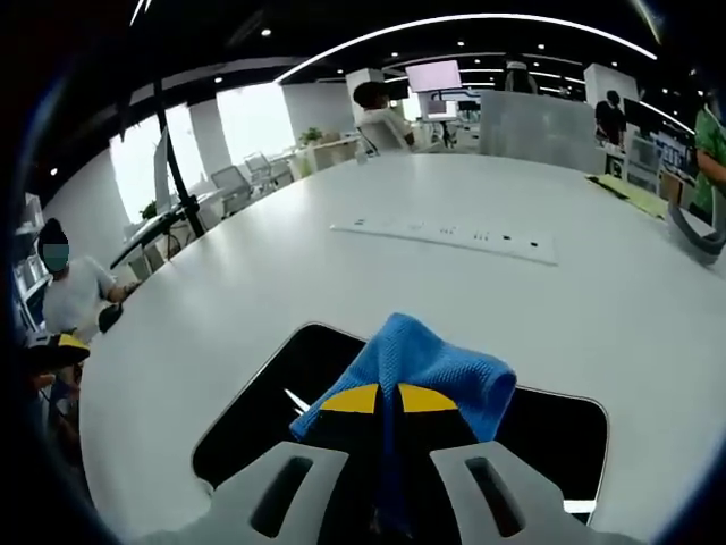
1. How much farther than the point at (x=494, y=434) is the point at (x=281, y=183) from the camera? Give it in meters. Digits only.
3.88
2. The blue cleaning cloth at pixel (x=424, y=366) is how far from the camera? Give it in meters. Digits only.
0.12
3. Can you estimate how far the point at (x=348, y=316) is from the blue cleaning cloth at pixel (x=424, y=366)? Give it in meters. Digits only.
0.09
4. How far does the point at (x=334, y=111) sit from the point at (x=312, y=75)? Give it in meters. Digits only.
1.25
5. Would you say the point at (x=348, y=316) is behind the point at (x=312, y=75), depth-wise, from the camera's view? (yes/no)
no
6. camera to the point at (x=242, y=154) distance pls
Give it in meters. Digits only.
4.10
